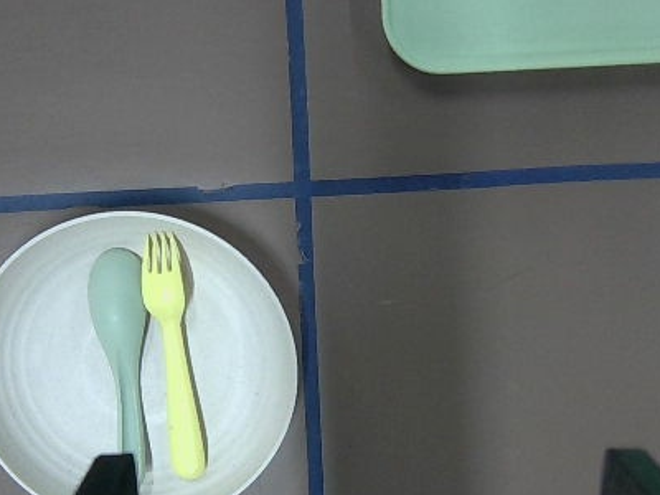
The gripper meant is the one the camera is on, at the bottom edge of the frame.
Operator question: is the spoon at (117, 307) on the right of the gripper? no
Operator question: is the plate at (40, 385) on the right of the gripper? no
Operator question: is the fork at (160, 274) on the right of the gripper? no
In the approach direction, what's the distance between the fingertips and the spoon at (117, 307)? The gripper's remaining advance to be level with the spoon at (117, 307) is 30 cm.
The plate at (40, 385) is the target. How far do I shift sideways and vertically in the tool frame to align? The in-plane displacement from the gripper axis to the plate at (40, 385) amounts to 19 cm to the left and 9 cm down.
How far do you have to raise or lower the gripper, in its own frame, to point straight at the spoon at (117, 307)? The up/down offset of the spoon at (117, 307) from the tool axis, in gripper coordinates, is 4 cm down.
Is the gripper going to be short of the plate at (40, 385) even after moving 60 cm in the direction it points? no
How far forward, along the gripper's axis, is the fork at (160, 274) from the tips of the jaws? The fork at (160, 274) lies ahead of the gripper tips, along the gripper axis, by 30 cm.
